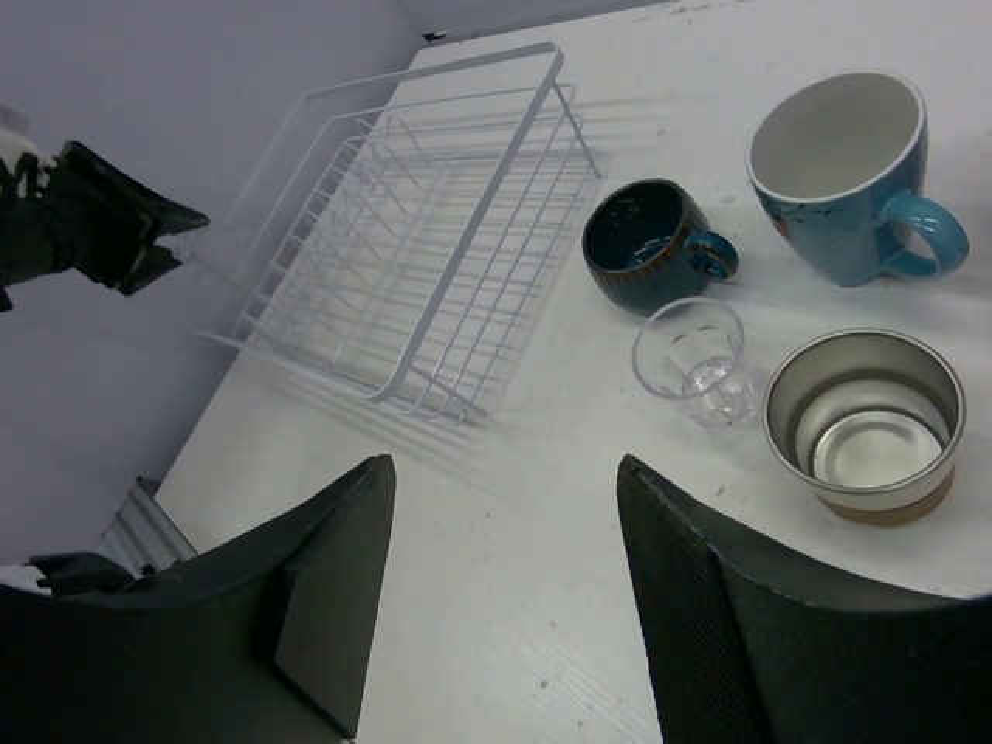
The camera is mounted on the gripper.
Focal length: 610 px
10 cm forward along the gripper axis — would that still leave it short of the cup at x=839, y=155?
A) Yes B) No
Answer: A
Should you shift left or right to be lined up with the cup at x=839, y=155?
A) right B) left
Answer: A
